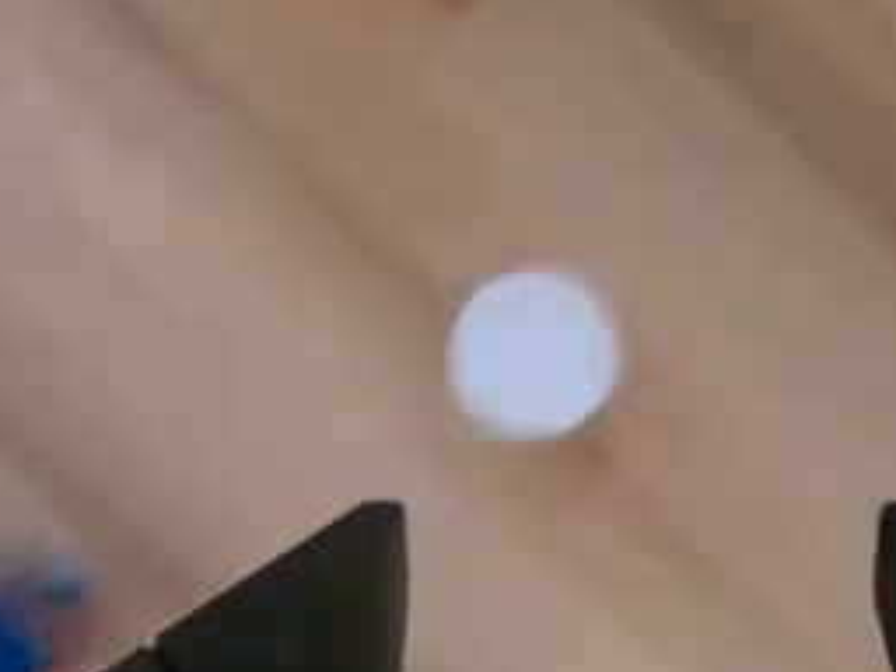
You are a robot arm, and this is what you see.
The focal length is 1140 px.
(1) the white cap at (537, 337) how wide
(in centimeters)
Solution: 4.5 cm
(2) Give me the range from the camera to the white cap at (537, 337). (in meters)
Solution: 0.302 m
